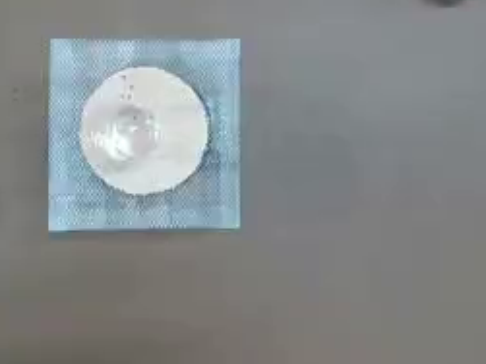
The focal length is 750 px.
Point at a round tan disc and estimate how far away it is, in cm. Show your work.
Location: (142, 121)
Edge pixels: (99, 86), (188, 175)
Size in pixels = √((188 - 99)² + (175 - 86)²) = 126 px
True size ≈ 8.2 cm
Distance = focal length · true size / size in pixels = 750 · 8.2 / 126 = 48.8 cm
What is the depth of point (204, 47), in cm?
49.3
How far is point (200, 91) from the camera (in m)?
0.495
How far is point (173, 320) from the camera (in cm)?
62.3
